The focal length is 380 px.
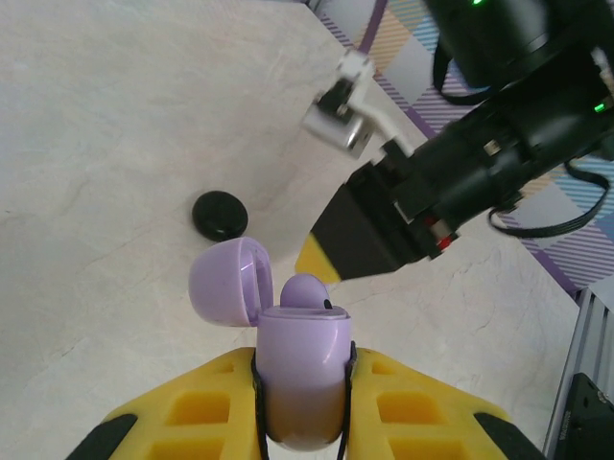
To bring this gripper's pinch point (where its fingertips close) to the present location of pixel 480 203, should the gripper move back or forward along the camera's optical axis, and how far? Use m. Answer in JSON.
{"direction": "forward", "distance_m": 0.124}

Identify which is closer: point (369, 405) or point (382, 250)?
point (369, 405)

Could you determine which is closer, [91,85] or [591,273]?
[91,85]

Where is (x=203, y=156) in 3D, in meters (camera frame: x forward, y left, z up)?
(0.376, 0.098, 0.075)

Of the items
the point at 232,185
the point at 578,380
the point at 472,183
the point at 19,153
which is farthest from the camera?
the point at 578,380

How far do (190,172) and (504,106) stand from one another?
0.27m

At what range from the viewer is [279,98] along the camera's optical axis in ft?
1.62

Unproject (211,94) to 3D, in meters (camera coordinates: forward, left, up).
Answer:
(0.432, 0.104, 0.158)

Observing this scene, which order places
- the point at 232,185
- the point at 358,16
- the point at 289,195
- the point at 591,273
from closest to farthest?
the point at 232,185 → the point at 289,195 → the point at 591,273 → the point at 358,16

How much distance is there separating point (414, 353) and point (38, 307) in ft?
1.04

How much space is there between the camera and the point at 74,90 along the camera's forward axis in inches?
13.53

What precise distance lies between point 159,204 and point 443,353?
31.5 cm

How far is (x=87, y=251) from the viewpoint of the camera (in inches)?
10.72

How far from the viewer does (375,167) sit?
0.718 ft

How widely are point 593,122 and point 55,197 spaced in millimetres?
354

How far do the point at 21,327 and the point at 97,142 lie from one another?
0.17m

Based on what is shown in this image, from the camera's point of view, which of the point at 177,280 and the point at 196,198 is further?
the point at 196,198

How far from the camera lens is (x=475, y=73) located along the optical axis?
0.669 feet

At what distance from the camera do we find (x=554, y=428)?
0.40m

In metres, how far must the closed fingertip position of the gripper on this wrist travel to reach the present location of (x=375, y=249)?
0.13

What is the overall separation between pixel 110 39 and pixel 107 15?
44 mm

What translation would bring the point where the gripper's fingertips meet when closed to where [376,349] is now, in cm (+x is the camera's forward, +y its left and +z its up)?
(25.6, -6.9, -7.5)

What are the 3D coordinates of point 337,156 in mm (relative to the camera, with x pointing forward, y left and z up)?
(486, -46, 96)

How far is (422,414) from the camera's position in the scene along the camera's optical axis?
70mm

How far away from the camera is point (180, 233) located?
0.32m

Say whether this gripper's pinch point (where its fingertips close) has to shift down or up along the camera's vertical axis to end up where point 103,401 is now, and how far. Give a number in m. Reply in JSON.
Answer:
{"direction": "down", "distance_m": 0.069}

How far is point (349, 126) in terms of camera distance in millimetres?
240
